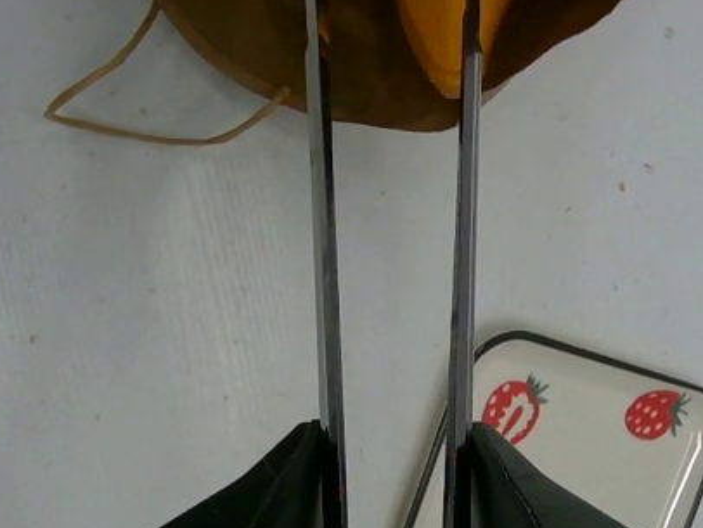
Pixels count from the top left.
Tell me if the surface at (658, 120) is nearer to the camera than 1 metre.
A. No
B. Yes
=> B. Yes
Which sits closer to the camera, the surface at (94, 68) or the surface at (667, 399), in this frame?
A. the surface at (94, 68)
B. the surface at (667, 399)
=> A. the surface at (94, 68)
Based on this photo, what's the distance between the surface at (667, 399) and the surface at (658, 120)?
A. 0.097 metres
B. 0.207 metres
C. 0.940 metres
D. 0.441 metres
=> B. 0.207 metres
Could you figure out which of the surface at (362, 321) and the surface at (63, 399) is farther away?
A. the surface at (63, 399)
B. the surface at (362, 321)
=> B. the surface at (362, 321)
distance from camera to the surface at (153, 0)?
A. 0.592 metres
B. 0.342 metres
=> B. 0.342 metres
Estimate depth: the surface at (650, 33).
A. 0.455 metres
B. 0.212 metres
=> A. 0.455 metres
